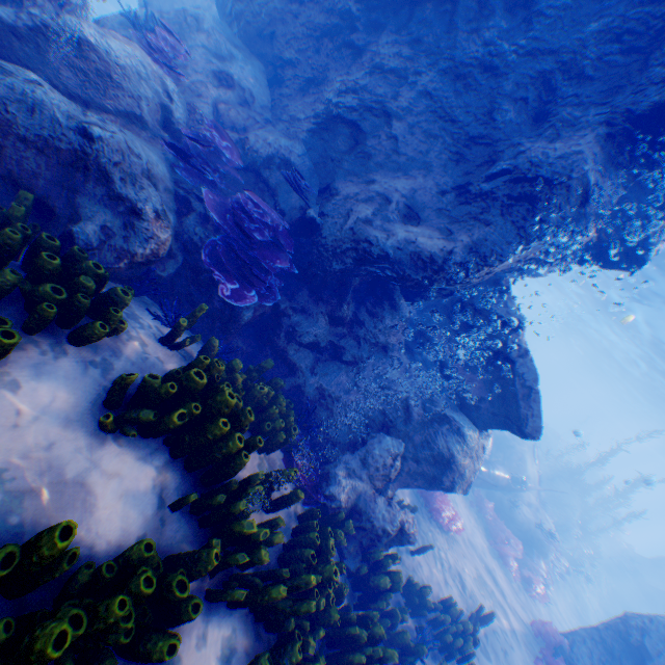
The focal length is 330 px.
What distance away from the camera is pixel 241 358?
258 inches

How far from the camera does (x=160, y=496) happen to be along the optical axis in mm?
3062

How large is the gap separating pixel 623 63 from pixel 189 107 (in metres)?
8.04

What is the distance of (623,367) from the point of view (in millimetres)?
34844

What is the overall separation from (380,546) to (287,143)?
8.16 metres

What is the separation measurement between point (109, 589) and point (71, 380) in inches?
66.1

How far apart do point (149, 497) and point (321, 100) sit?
26.4 feet

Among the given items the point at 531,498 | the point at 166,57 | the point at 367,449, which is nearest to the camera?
the point at 367,449

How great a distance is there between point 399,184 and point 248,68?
18.6 feet

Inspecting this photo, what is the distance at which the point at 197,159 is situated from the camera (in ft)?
20.2

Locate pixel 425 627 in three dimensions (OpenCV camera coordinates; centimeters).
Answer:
(170, 538, 608)

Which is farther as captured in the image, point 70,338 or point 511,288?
point 511,288

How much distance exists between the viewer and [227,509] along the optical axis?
311 centimetres

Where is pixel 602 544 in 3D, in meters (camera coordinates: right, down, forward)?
(23.69, 18.67, 29.22)

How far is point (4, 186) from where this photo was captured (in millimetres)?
3744

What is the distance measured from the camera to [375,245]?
5.67 metres

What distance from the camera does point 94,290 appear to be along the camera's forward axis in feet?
10.5

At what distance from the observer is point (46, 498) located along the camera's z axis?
238 cm

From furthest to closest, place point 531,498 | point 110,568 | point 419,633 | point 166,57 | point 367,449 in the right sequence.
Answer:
point 531,498
point 166,57
point 419,633
point 367,449
point 110,568

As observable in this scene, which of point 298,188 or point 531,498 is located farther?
point 531,498

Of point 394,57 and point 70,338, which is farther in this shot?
point 394,57

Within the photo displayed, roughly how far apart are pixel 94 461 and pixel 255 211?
4038 millimetres

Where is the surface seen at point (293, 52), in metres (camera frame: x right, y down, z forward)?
(-0.94, -6.77, 8.04)
